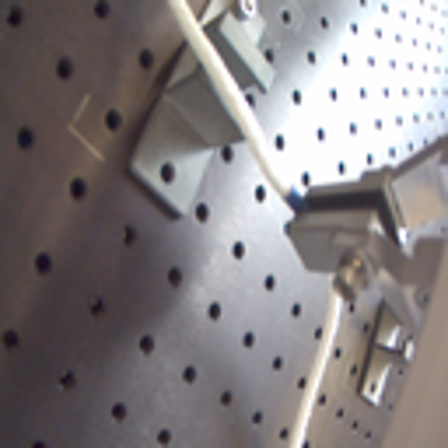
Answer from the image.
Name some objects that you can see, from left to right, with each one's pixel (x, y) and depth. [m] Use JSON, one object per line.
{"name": "gray metal bracket", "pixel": [187, 124], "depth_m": 0.149}
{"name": "gray metal bracket", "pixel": [386, 351], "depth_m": 0.235}

